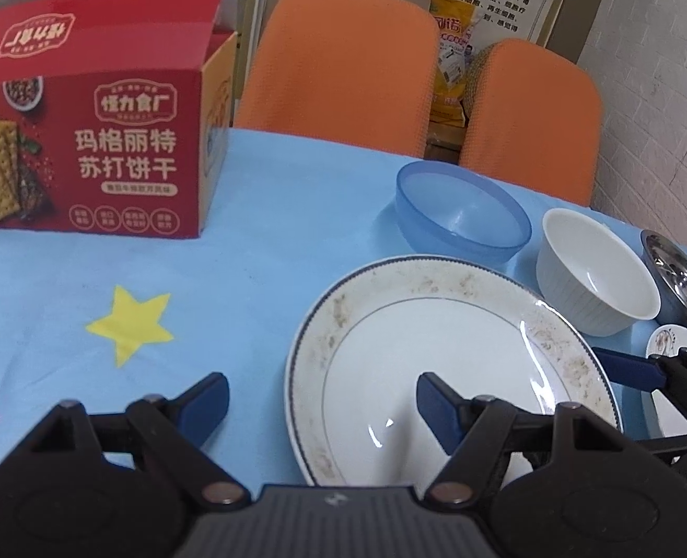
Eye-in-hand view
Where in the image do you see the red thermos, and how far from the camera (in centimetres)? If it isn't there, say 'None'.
None
How far is the spot at x=508, y=282 away from the spot at x=216, y=3? Roughly is fine.
approximately 23cm
How do the spot at x=400, y=361 and the spot at x=295, y=86 compare, which is closer to the camera?
the spot at x=400, y=361
At which pixel can you see the cracker box, and how far away, in centimetres? If it isn't there, say 'None'.
x=66, y=147, 17cm
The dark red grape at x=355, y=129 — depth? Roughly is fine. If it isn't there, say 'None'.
None
